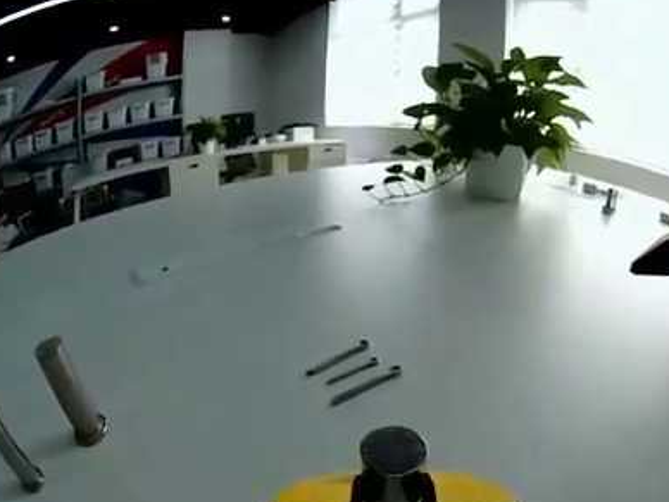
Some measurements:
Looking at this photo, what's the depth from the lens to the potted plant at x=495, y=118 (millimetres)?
652
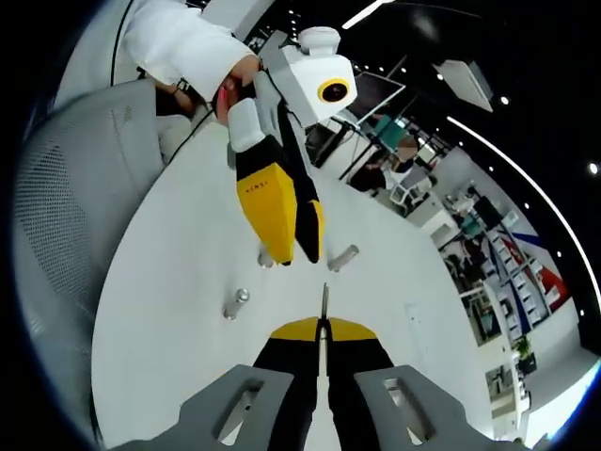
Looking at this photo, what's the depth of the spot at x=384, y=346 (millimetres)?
296
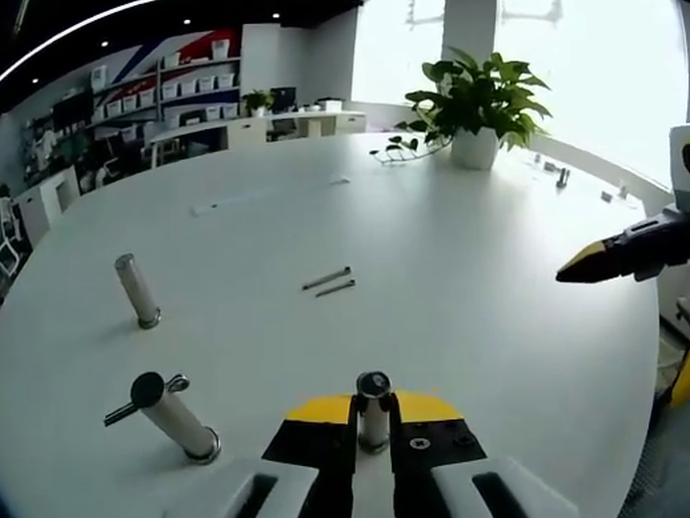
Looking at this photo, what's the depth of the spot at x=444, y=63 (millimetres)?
600
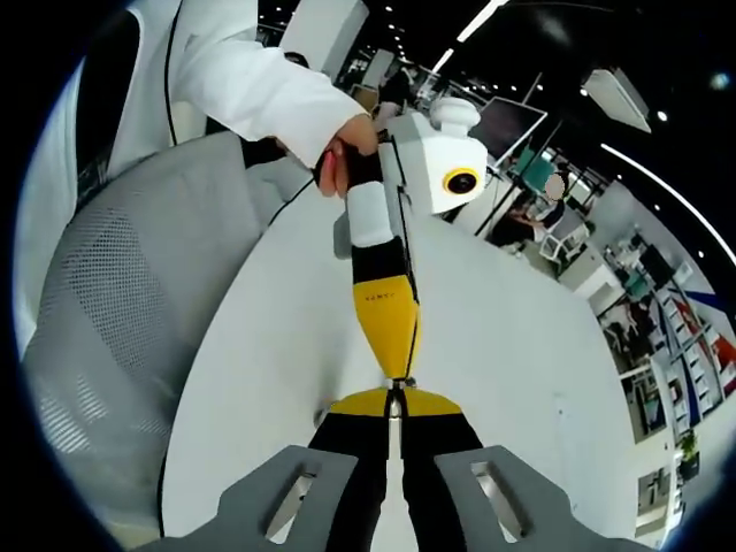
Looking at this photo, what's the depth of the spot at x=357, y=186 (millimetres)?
125
